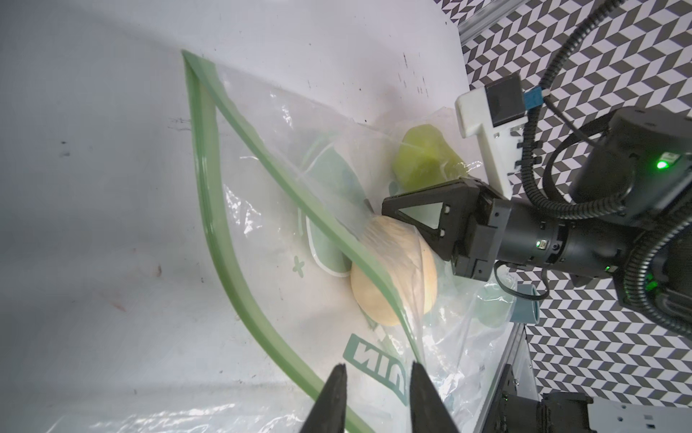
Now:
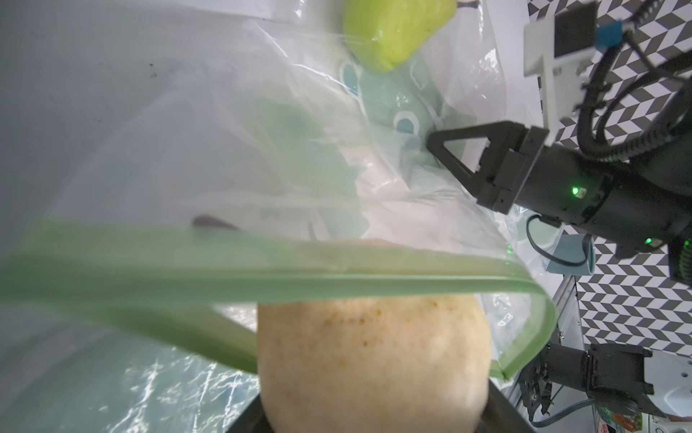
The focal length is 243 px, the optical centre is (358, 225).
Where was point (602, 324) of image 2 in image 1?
[549, 366]
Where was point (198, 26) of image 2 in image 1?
[133, 101]
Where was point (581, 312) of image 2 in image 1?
[531, 354]
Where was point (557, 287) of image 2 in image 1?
[509, 332]
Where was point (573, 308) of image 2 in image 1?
[524, 351]
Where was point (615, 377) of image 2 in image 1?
[566, 431]
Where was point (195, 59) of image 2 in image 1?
[125, 134]
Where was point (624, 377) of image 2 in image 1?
[573, 425]
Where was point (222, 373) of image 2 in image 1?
out of view
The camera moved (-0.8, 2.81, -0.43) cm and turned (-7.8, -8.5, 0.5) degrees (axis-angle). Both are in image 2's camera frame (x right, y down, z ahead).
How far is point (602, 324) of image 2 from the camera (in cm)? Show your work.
Match in image 1: (549, 366)
Lens distortion: small, but non-square pixels can throw off triangulation
Depth ~ 61.4 cm
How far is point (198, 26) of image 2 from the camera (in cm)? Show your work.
Match in image 1: (133, 101)
Lens distortion: small, but non-square pixels can throw off triangulation
Depth ~ 13.9 cm
